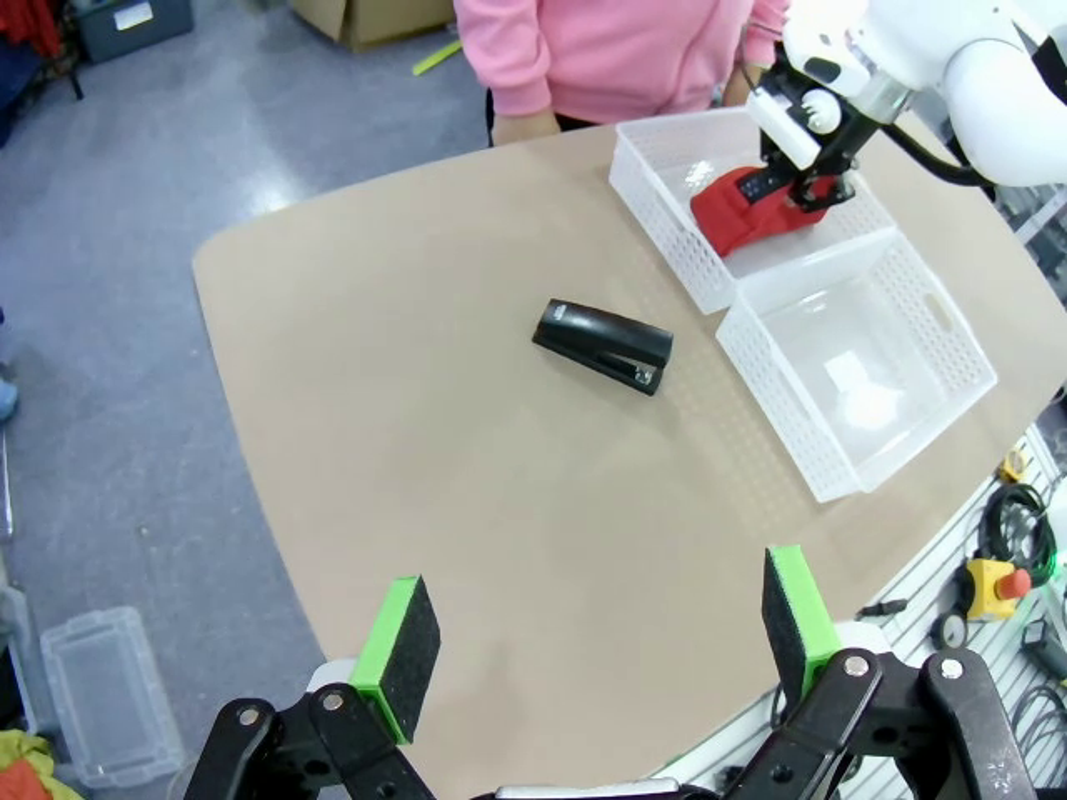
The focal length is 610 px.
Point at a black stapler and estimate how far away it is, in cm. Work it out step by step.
Pixel: (624, 349)
Edge pixels: (542, 317), (665, 366)
Size in the image = √((665 − 542)² + (366 − 317)²) = 132 px
Real size ≈ 11.0 cm
Distance = focal length × real size ÷ size in the image = 610 × 11.0 ÷ 132 = 50.8 cm
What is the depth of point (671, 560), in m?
0.48
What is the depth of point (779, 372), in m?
0.49
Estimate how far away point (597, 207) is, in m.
0.62
